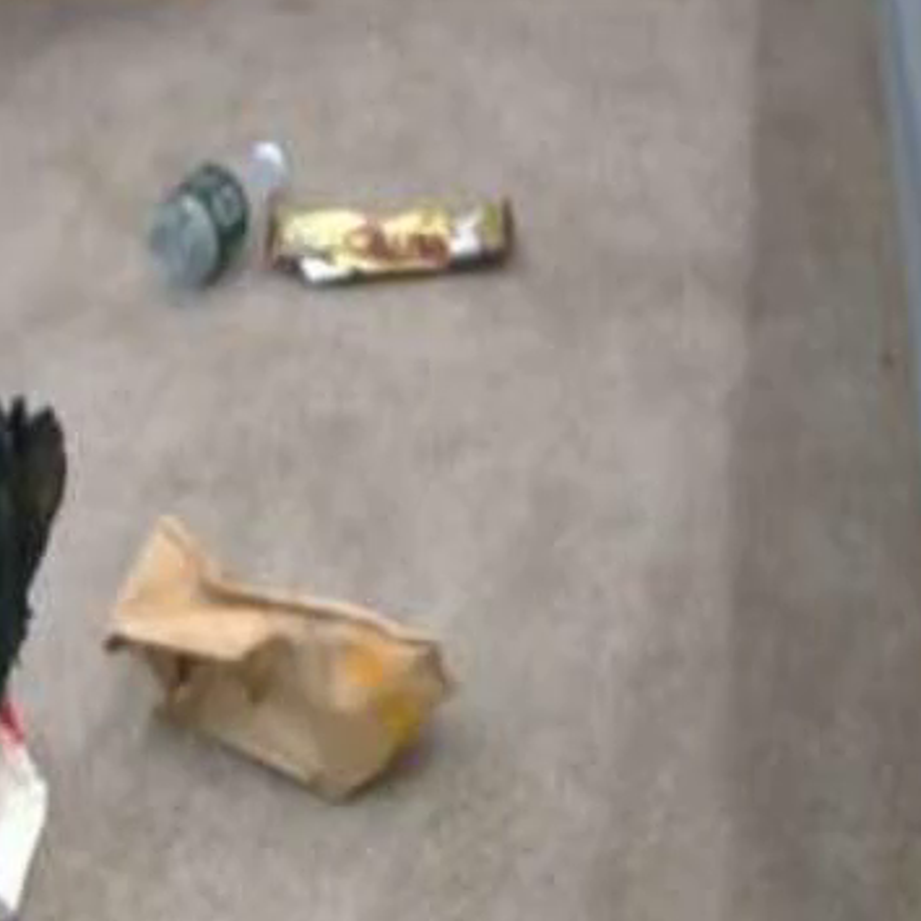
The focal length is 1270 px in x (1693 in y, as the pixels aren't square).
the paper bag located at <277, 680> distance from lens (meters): 0.663
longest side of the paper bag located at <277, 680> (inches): 6.9
